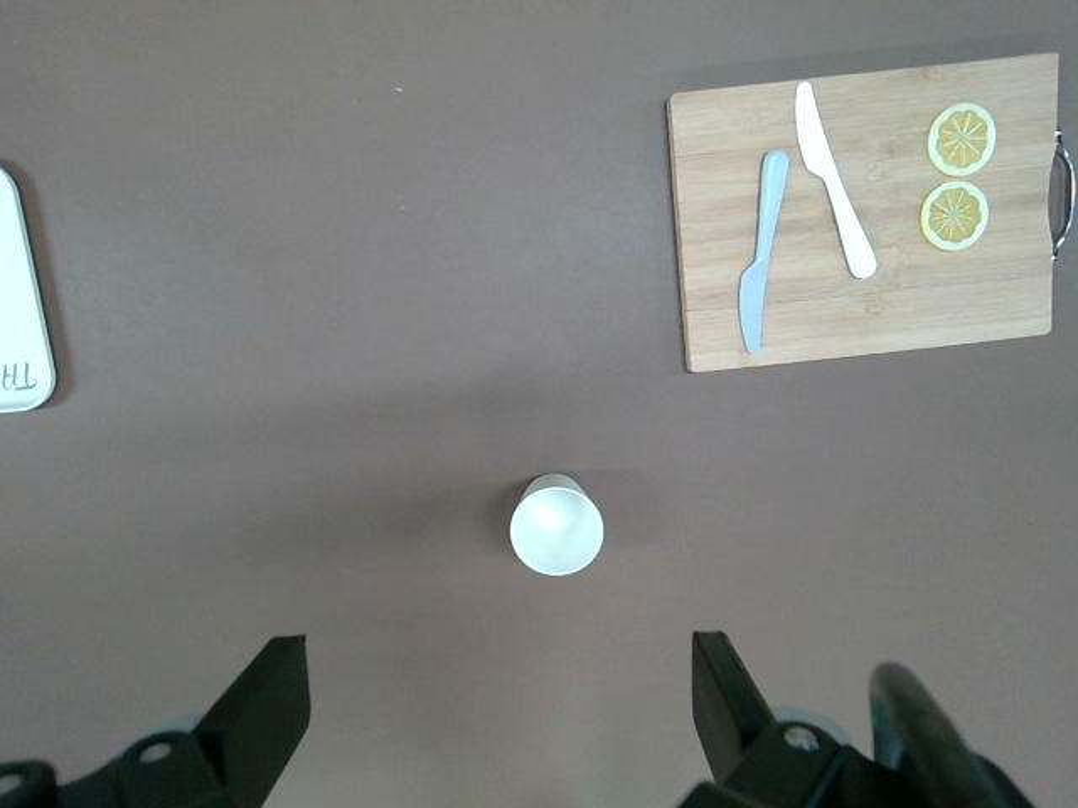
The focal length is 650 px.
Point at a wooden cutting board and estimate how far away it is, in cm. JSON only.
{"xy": [878, 285], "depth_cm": 57.9}
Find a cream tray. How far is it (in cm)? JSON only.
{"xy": [19, 303], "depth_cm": 57.1}
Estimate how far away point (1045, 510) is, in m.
0.628
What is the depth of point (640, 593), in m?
0.634
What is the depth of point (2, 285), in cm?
56.9
